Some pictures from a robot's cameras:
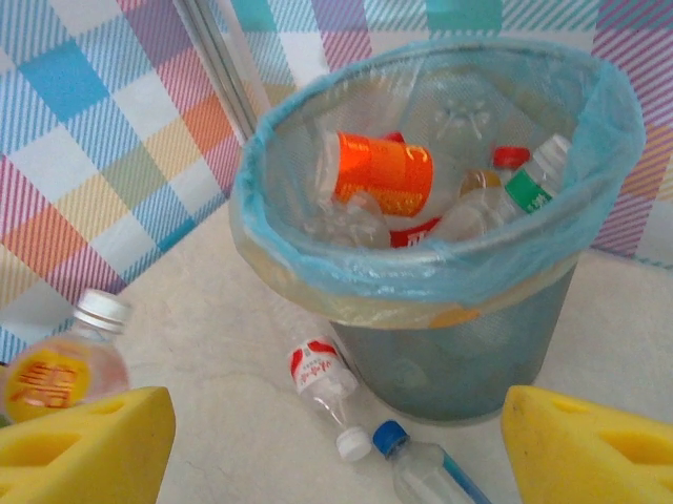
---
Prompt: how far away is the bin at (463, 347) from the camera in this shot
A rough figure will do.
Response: From where the picture was taken, the bin at (463, 347) is about 12 in away.

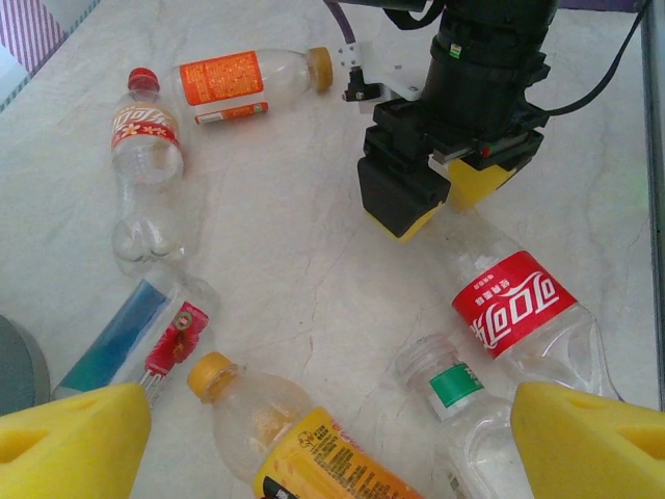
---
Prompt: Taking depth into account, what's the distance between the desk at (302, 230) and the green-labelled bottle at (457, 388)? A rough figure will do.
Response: As the crow flies, the desk at (302, 230) to the green-labelled bottle at (457, 388) is 7 in.

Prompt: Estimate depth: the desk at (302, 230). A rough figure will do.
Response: The desk at (302, 230) has a depth from the camera of 14 in.

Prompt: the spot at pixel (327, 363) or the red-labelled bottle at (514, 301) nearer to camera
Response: Of the red-labelled bottle at (514, 301) and the spot at pixel (327, 363), the one nearer the lens is the red-labelled bottle at (514, 301).

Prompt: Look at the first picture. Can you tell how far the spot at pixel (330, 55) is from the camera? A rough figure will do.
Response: The camera sees the spot at pixel (330, 55) at a depth of 24 in.

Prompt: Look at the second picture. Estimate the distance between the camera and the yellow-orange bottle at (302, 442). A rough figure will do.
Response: The yellow-orange bottle at (302, 442) sits 9 in from the camera.

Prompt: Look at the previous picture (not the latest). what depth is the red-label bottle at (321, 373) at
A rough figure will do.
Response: In camera coordinates, the red-label bottle at (321, 373) has a depth of 17 in.

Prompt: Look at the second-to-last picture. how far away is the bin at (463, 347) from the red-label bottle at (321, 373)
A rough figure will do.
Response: Measured in 3D, the distance from the red-label bottle at (321, 373) to the bin at (463, 347) is 7 in.

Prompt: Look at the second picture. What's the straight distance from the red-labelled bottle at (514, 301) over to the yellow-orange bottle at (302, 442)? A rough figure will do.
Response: Taking depth into account, the red-labelled bottle at (514, 301) and the yellow-orange bottle at (302, 442) are 6 in apart.

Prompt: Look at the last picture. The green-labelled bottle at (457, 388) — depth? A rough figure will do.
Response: The green-labelled bottle at (457, 388) appears at a camera distance of 10 in.

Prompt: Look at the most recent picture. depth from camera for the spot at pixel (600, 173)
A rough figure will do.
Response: Seen from the camera, the spot at pixel (600, 173) lies at a depth of 14 in.

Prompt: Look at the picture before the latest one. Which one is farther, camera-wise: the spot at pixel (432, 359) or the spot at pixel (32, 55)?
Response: From the camera's viewpoint, the farther of the spot at pixel (432, 359) and the spot at pixel (32, 55) is the spot at pixel (32, 55).

